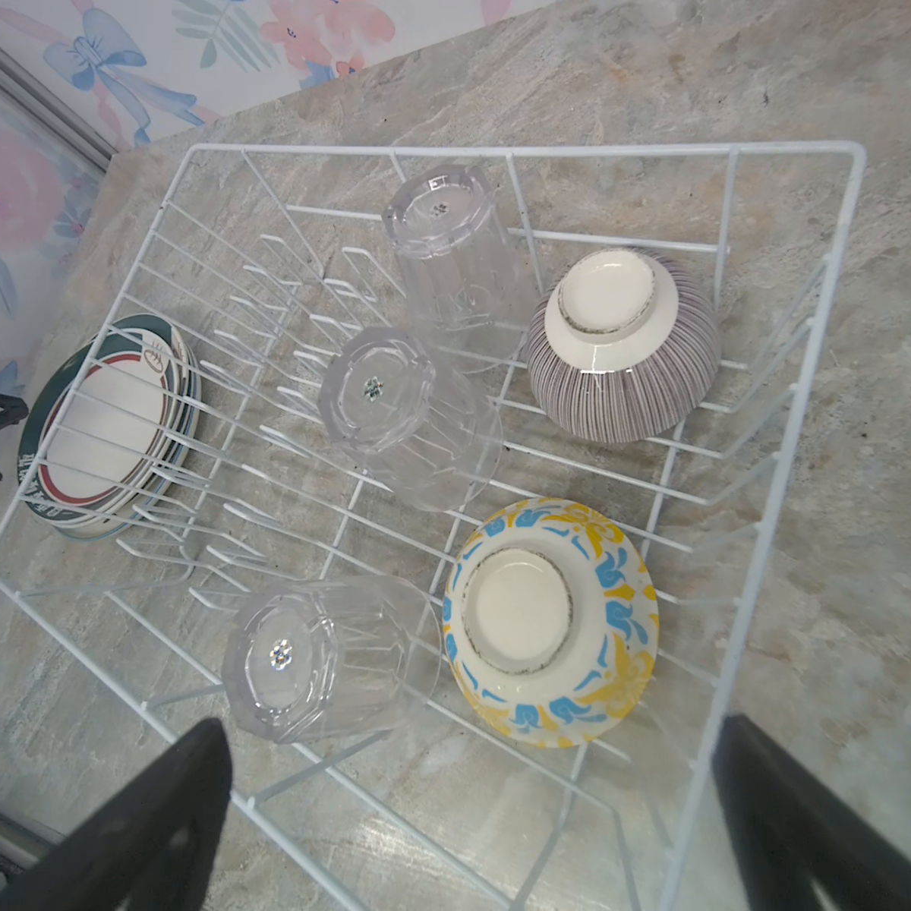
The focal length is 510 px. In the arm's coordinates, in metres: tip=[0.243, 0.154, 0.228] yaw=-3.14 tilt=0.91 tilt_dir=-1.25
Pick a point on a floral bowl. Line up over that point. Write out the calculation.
Floral bowl: pixel (549, 605)
Spot straight below the gripper: (599, 703)
Error right in the image ≈ -0.015 m
Error up in the image ≈ 0.039 m
Image right, in the arm's axes = (cos(yaw), sin(yaw)) = (cos(-3.14), sin(-3.14)) = (-1.000, -0.002)
Image up, in the arm's axes = (-sin(yaw), cos(yaw)) = (0.002, -1.000)
Move = error right · image right + error up · image up = -0.015 · (-1.000, -0.002) + 0.039 · (0.002, -1.000) = (0.015, -0.039) m
Target = tip + move = (0.243, 0.154) + (0.015, -0.039) = (0.258, 0.115) m
Distance to move = √(0.015² + (-0.039)²) = 0.042 m
Lined up before moving (within 0.02 m)? 0.042 ≥ 0.02, so no
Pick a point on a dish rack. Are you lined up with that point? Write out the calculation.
Dish rack: pixel (428, 811)
Spot straight below the gripper: (599, 703)
Error right in the image ≈ -0.114 m
Error up in the image ≈ -0.058 m
Image right, in the arm's axes = (cos(yaw), sin(yaw)) = (cos(-3.14), sin(-3.14)) = (-1.000, -0.002)
Image up, in the arm's axes = (-sin(yaw), cos(yaw)) = (0.002, -1.000)
Move = error right · image right + error up · image up = -0.114 · (-1.000, -0.002) + (-0.058) · (0.002, -1.000) = (0.114, 0.058) m
Target = tip + move = (0.243, 0.154) + (0.114, 0.058) = (0.357, 0.212) m
Distance to move = √(0.114² + 0.058²) = 0.128 m
Lined up (within 0.02 m)? 0.128 ≥ 0.02, so no
